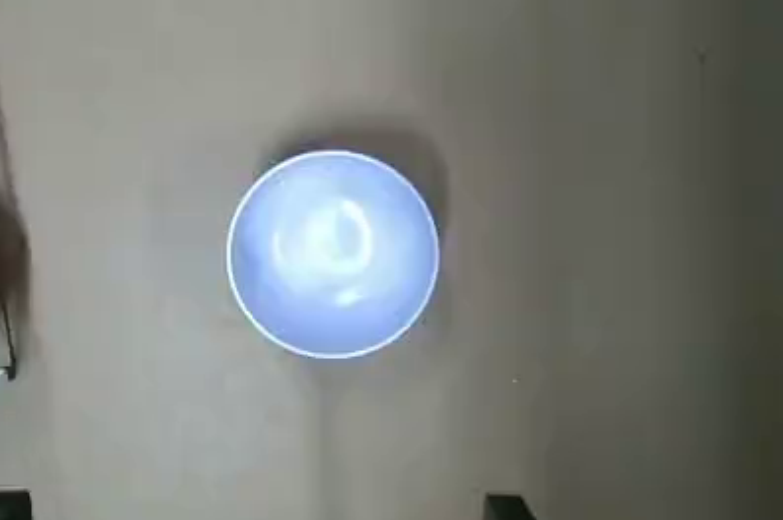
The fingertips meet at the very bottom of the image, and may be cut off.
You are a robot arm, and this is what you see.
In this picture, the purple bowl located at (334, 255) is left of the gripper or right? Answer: right
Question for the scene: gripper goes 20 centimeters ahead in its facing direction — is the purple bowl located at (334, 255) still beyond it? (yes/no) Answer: yes
